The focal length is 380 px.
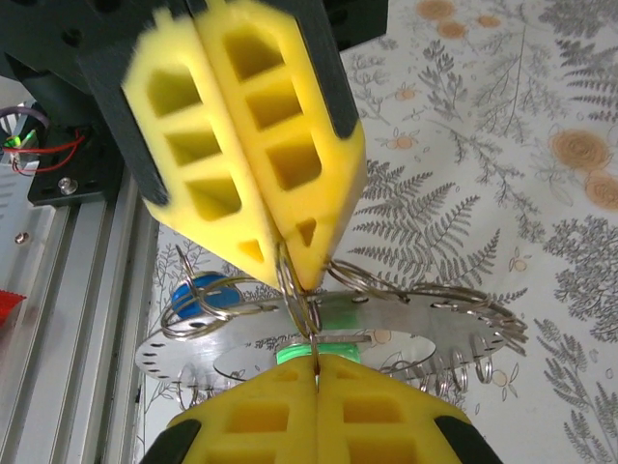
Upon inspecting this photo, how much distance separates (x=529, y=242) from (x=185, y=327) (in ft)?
0.751

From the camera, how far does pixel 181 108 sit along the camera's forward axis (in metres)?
0.086

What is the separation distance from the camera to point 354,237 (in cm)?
26.0

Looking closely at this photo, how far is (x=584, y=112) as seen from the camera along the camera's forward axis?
11.81 inches

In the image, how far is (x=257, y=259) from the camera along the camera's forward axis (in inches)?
3.38

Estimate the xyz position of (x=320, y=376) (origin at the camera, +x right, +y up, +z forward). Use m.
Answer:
(0.002, -0.030, 0.079)

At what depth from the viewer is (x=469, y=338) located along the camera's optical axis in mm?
116

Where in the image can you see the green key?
(294,355)

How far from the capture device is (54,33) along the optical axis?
8.9cm

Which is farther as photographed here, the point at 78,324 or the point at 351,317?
the point at 78,324

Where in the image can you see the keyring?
[425, 324]

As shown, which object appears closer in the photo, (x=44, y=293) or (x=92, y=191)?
(x=44, y=293)

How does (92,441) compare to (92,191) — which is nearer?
(92,441)

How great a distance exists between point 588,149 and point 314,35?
11.54 inches

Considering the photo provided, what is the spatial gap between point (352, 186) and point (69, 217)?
11.43 inches

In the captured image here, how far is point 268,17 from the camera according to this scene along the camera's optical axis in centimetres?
7.5

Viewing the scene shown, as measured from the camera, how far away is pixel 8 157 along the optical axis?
334mm

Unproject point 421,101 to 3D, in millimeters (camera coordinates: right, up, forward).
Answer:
(94, 112, 324)

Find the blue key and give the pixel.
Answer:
(198, 295)
